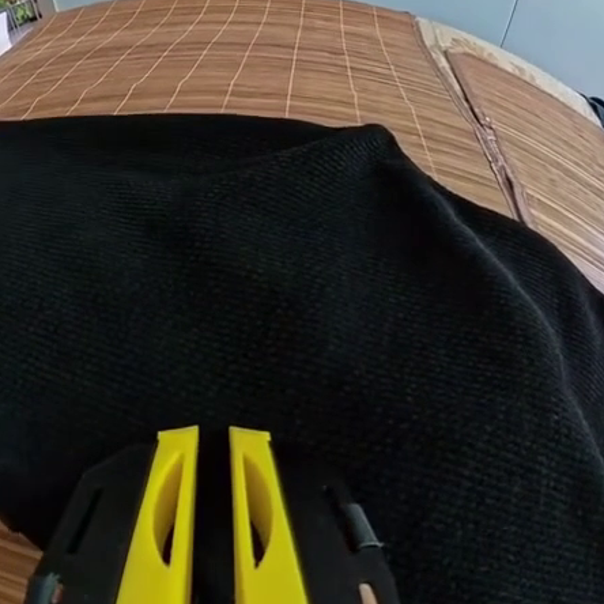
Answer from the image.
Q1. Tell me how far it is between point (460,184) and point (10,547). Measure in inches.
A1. 20.1 inches

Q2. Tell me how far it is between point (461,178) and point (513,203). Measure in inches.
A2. 2.5 inches

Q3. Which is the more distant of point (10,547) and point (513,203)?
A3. point (513,203)

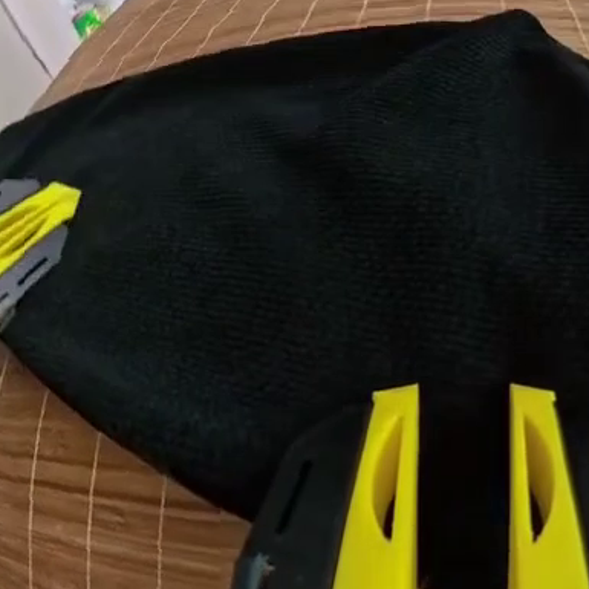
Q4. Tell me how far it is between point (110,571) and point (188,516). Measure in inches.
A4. 3.2 inches

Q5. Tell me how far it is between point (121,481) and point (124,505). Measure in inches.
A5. 0.6 inches

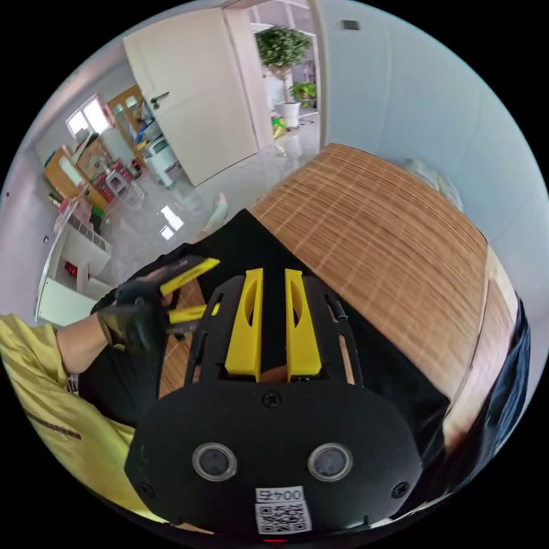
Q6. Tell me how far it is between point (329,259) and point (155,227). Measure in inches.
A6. 80.2 inches

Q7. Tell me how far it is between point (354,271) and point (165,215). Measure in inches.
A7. 83.2 inches

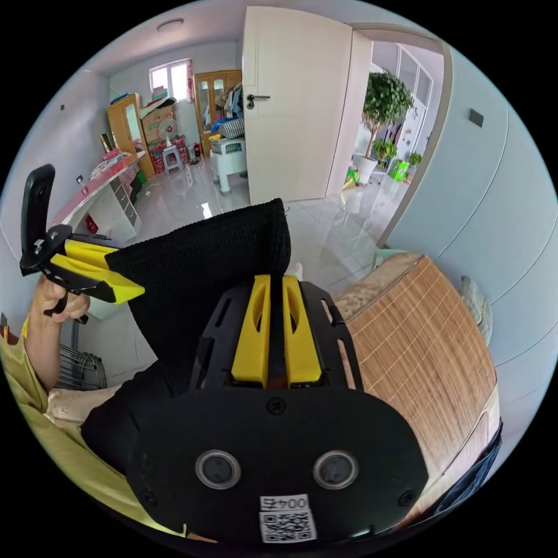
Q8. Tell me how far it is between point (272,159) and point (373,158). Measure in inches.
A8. 81.1 inches

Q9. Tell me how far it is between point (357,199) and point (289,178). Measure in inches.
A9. 44.5 inches

